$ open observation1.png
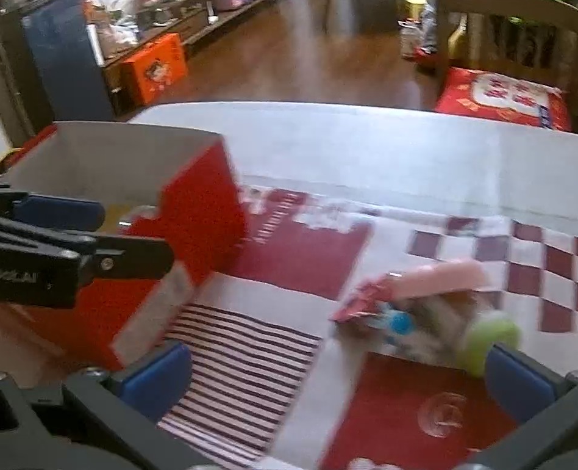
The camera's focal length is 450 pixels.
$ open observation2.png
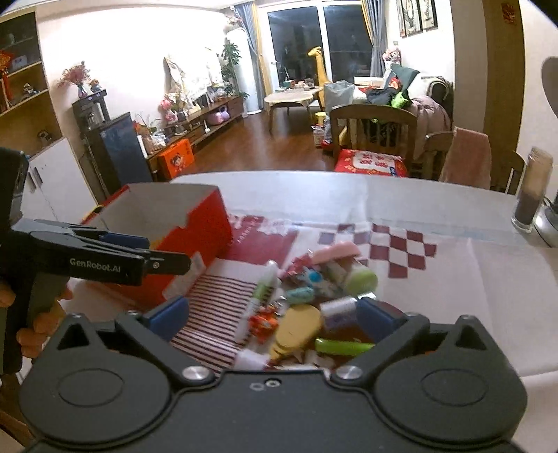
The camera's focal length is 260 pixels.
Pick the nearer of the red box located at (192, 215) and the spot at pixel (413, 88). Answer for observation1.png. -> It looks like the red box located at (192, 215) is nearer.
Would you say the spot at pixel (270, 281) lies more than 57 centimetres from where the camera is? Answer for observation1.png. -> No.
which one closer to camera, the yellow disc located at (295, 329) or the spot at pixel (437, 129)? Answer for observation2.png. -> It looks like the yellow disc located at (295, 329) is nearer.
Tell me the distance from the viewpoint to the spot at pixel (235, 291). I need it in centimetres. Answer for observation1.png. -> 40.2 centimetres, roughly.
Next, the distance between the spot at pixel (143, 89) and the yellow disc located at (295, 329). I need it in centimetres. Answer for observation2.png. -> 324.3 centimetres or so.
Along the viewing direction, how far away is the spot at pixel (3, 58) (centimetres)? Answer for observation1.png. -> It's about 189.1 centimetres away.
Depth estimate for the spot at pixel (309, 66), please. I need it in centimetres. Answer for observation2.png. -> 403.6 centimetres, roughly.
